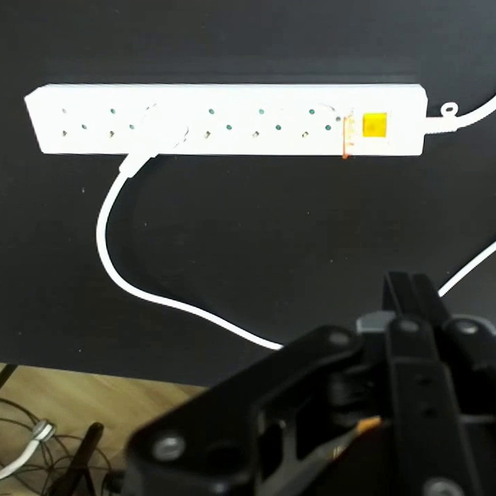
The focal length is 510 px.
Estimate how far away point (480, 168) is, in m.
0.461
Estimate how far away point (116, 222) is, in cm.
51.0
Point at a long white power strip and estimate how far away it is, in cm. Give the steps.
Pixel: (235, 119)
Edges: (31, 119), (424, 119)
Size in pixels = 424 - 31 = 393 px
True size ≈ 32.5 cm
Distance = focal length × true size / size in pixels = 510 × 32.5 / 393 = 42.2 cm
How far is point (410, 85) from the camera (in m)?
0.418
